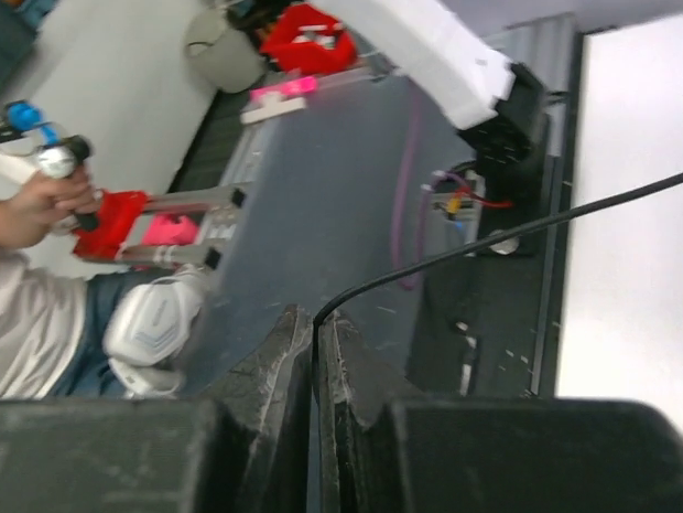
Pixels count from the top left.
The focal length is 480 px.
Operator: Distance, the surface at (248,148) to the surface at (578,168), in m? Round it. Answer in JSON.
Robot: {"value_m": 0.59}
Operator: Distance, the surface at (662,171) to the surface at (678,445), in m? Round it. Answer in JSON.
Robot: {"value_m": 0.57}
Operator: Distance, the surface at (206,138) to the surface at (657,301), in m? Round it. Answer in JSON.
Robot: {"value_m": 2.39}
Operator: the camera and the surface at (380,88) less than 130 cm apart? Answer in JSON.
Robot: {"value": true}
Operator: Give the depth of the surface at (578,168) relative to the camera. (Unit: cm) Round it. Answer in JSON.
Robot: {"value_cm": 55}
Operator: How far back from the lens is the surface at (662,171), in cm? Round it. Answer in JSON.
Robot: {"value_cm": 50}
